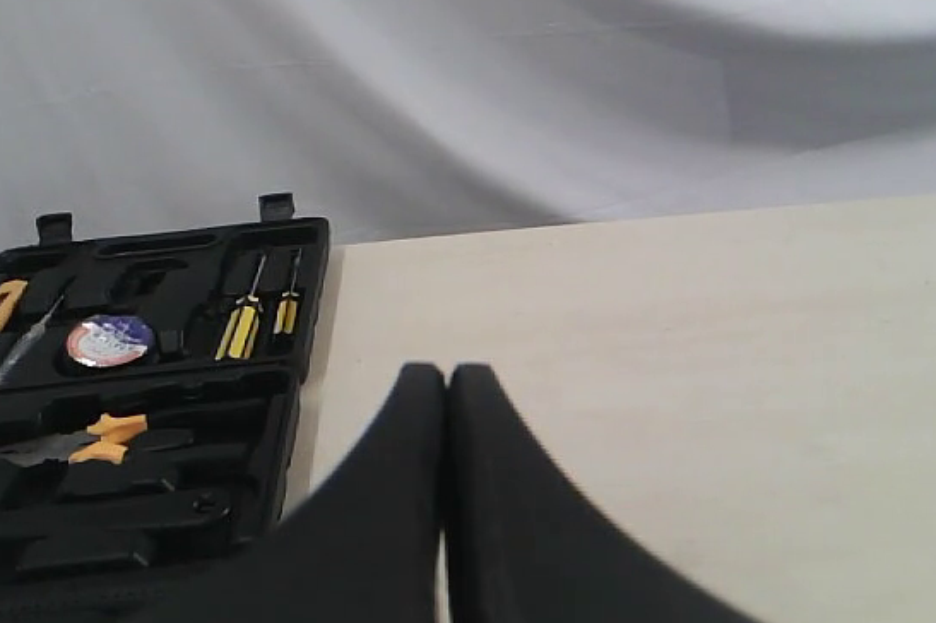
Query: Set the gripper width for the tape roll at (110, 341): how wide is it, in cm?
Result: 5.4
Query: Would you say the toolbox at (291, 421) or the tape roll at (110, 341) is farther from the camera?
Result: tape roll
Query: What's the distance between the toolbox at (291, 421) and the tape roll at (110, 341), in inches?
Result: 6.1
